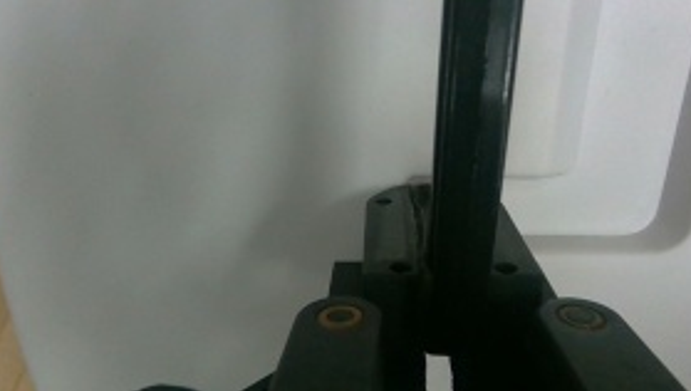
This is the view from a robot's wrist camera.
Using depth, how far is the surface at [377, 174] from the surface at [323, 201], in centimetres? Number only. 1.2
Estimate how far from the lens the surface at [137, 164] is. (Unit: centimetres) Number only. 10.7
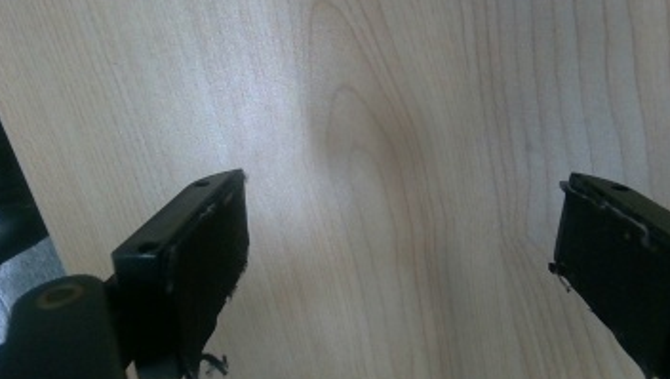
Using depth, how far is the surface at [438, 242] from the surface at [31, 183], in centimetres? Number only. 15.6
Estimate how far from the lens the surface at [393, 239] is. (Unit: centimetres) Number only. 15.7
